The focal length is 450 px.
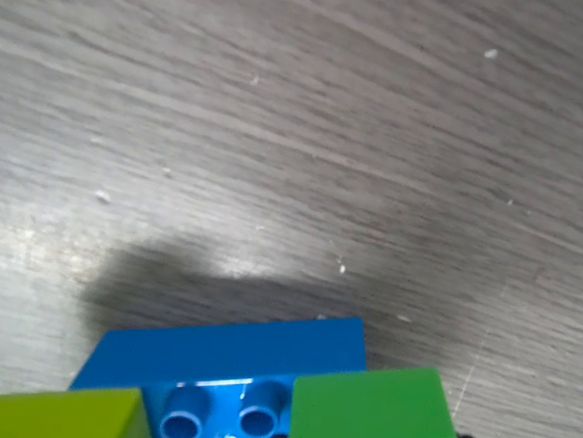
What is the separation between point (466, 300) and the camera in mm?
111

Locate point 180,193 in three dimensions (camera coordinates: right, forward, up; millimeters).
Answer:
(-23, 108, 5)

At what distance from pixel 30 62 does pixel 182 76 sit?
2.9cm

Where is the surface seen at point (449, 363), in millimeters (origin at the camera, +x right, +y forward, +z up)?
(43, 119, -37)

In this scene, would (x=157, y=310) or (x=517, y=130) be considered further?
(x=157, y=310)

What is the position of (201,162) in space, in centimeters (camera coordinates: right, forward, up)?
(-1.8, 10.5, 1.2)

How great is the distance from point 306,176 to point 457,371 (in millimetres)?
66

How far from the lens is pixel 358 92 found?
9.5 centimetres

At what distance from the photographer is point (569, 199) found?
9.8 centimetres

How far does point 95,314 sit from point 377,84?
0.085 m

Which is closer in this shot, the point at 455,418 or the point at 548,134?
the point at 548,134

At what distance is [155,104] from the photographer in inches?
3.97

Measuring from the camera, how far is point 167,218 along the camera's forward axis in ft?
0.364

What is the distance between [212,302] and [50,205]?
0.131 feet

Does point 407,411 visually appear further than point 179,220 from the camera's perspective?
No

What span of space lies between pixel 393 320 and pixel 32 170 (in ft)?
0.286

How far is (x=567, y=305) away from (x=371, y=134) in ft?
0.224

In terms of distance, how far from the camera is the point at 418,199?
0.102m

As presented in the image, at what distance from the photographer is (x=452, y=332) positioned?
11.5 centimetres

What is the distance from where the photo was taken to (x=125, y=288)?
0.392ft

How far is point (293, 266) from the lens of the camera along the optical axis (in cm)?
11.3
